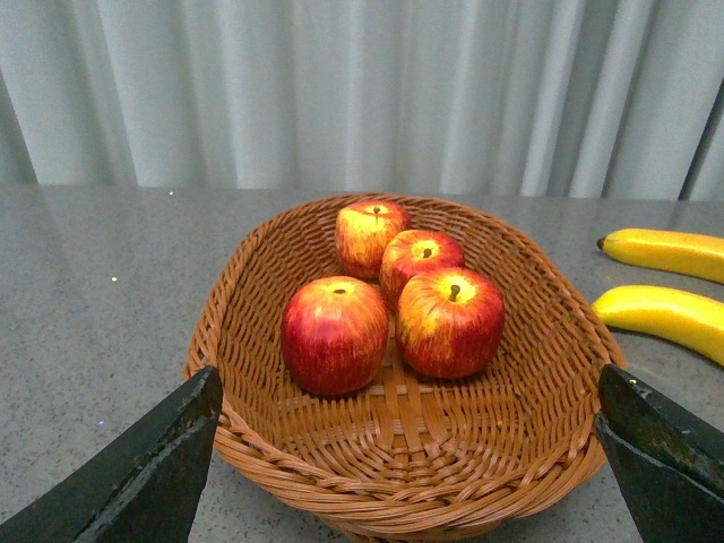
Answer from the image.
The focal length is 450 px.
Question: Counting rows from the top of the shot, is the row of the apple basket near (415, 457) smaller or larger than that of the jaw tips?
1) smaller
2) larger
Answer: 2

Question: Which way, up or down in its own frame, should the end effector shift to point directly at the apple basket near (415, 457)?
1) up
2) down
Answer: 2

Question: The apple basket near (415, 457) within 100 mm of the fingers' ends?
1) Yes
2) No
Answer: 2

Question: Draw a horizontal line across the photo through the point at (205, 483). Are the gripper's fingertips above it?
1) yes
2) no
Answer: 1

